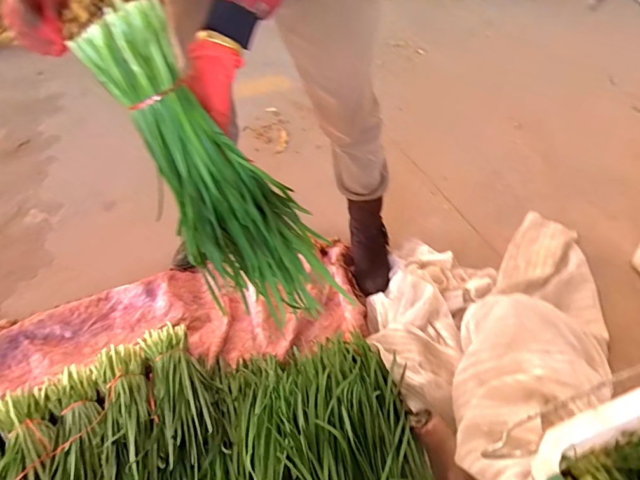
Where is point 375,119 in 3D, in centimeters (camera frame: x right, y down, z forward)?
(12.1, -26.6, 92.0)

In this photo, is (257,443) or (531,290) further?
(531,290)

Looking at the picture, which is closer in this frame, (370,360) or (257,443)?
(257,443)

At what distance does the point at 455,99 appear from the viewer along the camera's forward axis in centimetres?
166.7

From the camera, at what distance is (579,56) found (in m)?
2.16

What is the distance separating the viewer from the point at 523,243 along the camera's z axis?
47.32 inches

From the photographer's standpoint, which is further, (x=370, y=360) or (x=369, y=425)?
(x=370, y=360)

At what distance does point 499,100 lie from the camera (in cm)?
171.3

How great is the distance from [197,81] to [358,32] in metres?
0.39

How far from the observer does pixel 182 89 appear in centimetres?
48.0

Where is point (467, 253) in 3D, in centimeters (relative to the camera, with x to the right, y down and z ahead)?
(43.2, 4.0, 122.5)

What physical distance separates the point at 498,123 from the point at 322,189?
2.610 ft

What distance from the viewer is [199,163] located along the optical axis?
1.668ft

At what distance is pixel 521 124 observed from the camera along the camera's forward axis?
1.65 meters

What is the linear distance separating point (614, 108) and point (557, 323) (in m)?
1.24

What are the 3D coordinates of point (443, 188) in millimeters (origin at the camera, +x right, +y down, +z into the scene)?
(419, -175, 1421)

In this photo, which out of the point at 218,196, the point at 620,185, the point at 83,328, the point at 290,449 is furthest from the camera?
the point at 620,185

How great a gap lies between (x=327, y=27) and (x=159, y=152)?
0.44m

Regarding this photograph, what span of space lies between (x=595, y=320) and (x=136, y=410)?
1.07m

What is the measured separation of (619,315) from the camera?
1.09m

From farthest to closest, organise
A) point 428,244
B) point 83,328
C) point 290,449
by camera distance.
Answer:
point 428,244, point 83,328, point 290,449

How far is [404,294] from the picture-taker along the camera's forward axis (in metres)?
0.94

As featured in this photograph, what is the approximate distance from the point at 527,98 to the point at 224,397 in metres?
1.64
